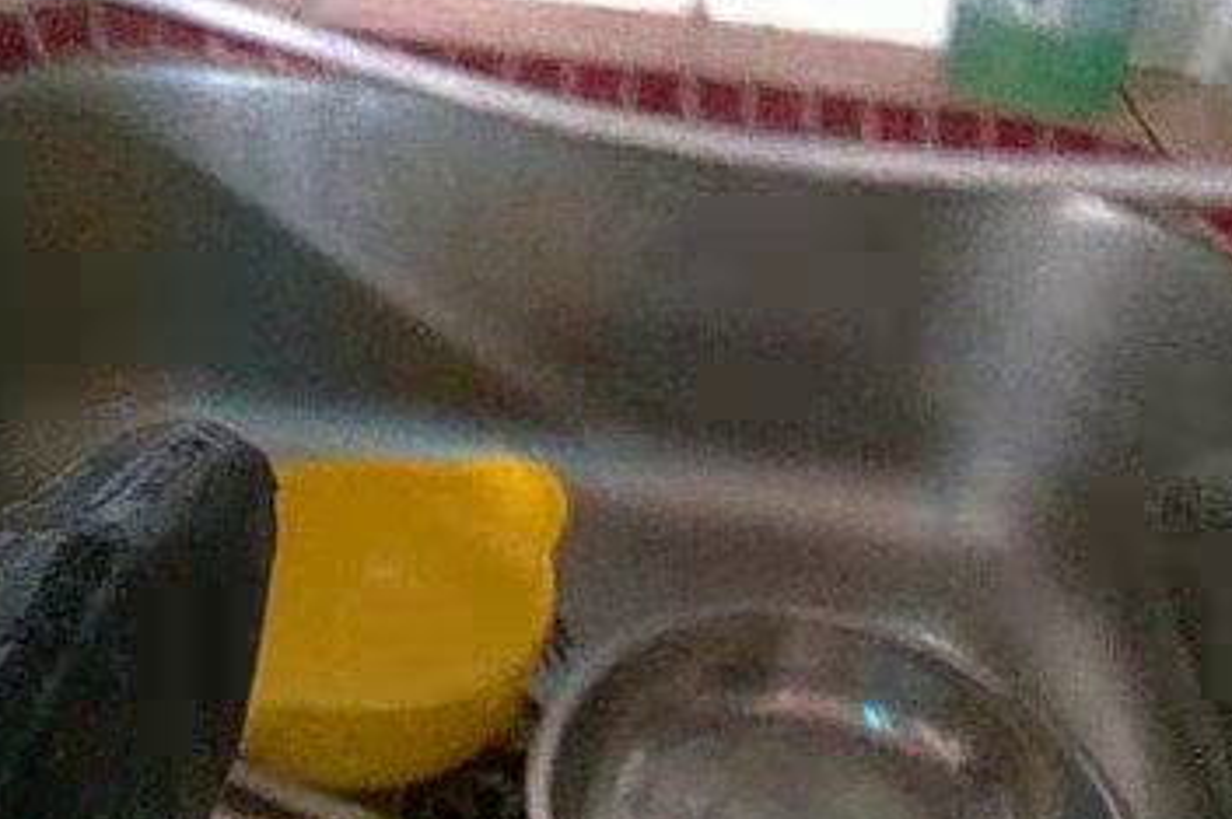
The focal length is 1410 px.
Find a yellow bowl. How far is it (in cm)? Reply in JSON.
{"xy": [383, 617], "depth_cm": 36.2}
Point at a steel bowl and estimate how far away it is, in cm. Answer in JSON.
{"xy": [838, 789], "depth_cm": 39.5}
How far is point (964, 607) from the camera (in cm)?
45.0
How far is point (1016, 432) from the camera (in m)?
0.448
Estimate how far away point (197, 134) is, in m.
0.434
